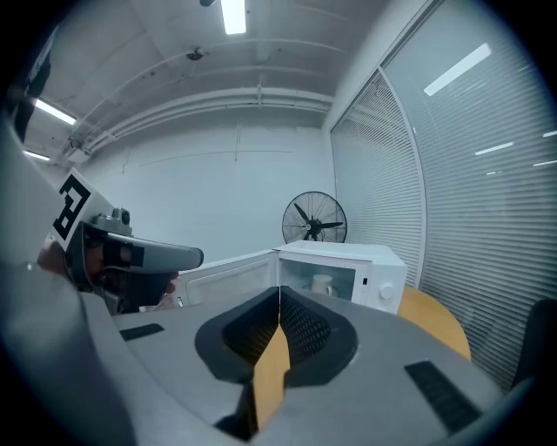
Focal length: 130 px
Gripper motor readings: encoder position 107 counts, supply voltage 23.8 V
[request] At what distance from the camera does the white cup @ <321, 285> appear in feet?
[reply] Around 1.5 ft.
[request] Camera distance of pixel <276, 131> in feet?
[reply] Around 5.9 ft.
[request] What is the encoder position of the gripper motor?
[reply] 107 counts
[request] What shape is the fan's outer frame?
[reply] The fan's outer frame is round.
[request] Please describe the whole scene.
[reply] A wide-angle view past dark gripper fingers shows a white microwave with its door open and a pale cup inside. A large black fan stands behind it near a white wall, and glass partitions with blinds run along the right. Another gripper device with a black-and-white marker is being held on the left, under a white ceiling with pipes and strip lights.
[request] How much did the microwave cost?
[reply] Can't tell from the photo.
